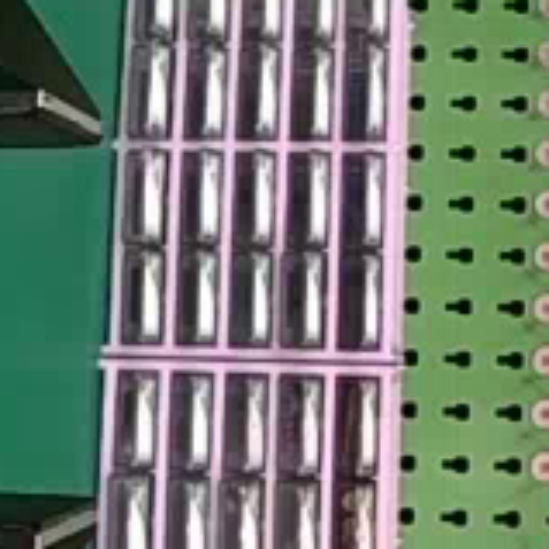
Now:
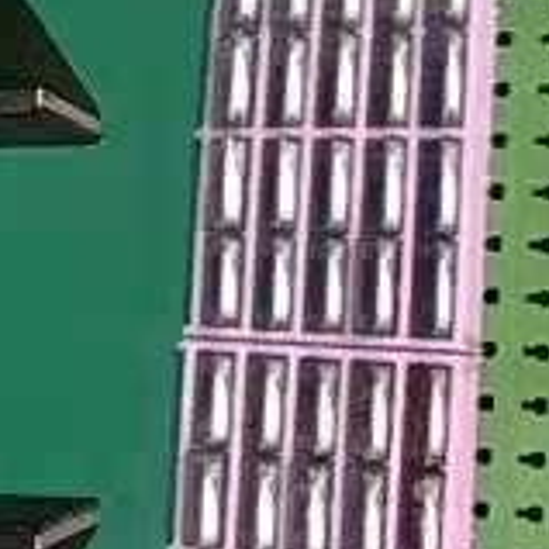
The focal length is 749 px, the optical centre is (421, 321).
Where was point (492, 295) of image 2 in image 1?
[412, 304]
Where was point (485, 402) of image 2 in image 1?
[408, 409]
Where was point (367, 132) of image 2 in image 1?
[290, 146]
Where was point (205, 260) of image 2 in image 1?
[124, 275]
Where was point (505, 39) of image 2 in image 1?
[420, 53]
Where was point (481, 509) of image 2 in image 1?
[406, 515]
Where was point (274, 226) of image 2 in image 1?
[197, 240]
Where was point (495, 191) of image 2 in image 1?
[413, 202]
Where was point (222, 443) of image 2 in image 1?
[147, 465]
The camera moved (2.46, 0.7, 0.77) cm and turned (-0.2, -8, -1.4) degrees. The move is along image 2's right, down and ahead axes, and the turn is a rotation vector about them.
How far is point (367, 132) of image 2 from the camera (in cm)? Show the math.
In image 1: (290, 146)
Lens distortion: small
Without the rotation = (290, 146) rotated by (0.2, 8, 1.4) degrees = (400, 144)
Parallax in x = 400 - 367 = 33 px
Pixels from centre = 400 - 421 = -21 px
Depth = (focal length * move right - pixels from centre * move ahead) / parallax = (749 * 2.46 - (-21) * 0.77) / 33 = (1842.54 - (-16.17)) / 33 = 1858.71 / 33 = 56.3 cm
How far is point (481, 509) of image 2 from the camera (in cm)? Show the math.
In image 1: (406, 515)
Lens distortion: small
Without the rotation = (406, 515) rotated by (0.2, 8, 1.4) degrees = (506, 514)
Parallax in x = 506 - 481 = 25 px
Pixels from centre = 506 - 421 = 85 px
Depth = (focal length * move right - pixels from centre * move ahead) / parallax = (749 * 2.46 - 85 * 0.77) / 25 = (1842.54 - 65.45) / 25 = 1777.09 / 25 = 71.1 cm
